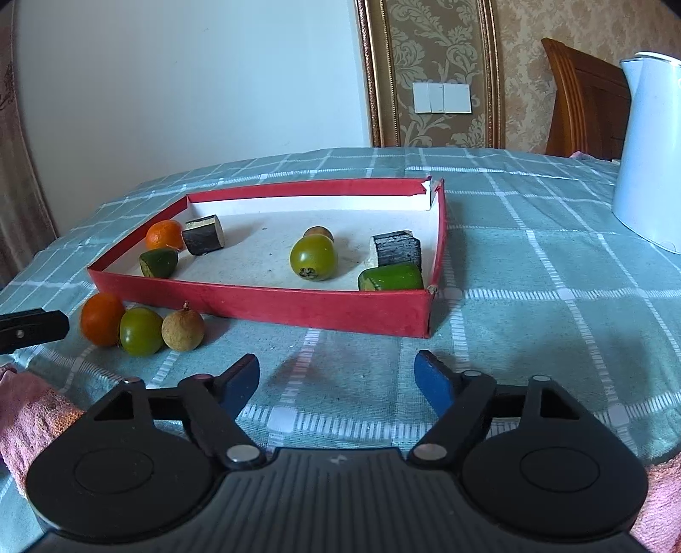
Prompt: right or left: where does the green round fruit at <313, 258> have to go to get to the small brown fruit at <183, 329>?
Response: left

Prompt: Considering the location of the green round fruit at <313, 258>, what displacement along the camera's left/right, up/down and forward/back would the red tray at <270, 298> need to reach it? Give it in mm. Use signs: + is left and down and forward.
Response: -22, -26, 37

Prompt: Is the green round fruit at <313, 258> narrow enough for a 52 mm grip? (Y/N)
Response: Y

